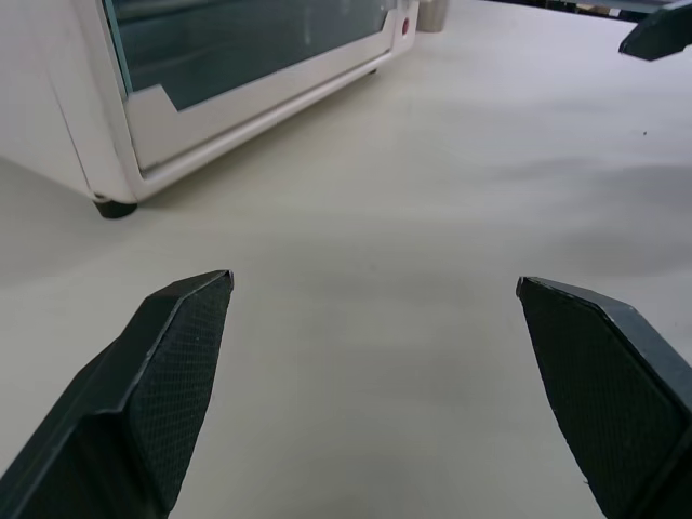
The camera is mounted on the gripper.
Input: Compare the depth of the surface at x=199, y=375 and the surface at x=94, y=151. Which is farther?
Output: It would be the surface at x=94, y=151.
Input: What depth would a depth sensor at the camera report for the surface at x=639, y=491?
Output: Roughly 6.2 cm.
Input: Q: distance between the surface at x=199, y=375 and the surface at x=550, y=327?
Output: About 7.1 cm, straight-line.
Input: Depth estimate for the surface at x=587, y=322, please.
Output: It's 7.6 cm away.
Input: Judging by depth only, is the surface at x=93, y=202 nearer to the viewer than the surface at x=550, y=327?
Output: No
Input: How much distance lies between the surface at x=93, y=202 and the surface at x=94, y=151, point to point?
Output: I get 4.3 cm.
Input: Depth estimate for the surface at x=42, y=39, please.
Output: It's about 16.1 cm away.
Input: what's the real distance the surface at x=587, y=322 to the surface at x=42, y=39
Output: Roughly 20.5 cm.
